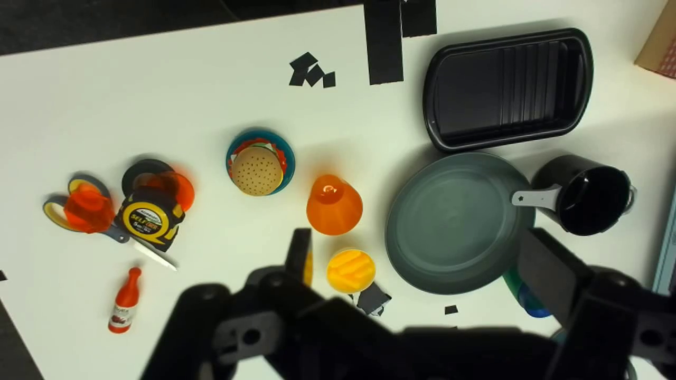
What width must the gripper clear to close on the orange cup @ (335, 205)?
8.0 centimetres
Give an estimate of the distance between the toy burger @ (258, 169) and the orange cup @ (335, 205).
12.8 centimetres
